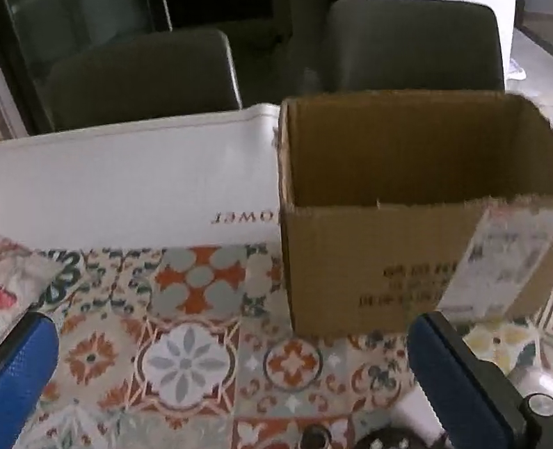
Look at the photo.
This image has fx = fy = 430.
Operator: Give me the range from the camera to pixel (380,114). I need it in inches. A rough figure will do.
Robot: I'd say 14 inches.
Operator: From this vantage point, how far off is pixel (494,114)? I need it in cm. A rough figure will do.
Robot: Somewhere near 36 centimeters.
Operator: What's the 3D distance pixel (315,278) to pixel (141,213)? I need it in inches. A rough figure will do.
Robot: Approximately 11 inches.
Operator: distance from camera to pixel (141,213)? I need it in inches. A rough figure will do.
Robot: Roughly 20 inches.
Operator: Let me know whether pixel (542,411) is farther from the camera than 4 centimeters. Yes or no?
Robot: Yes
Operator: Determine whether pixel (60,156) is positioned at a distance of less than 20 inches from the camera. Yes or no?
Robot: No
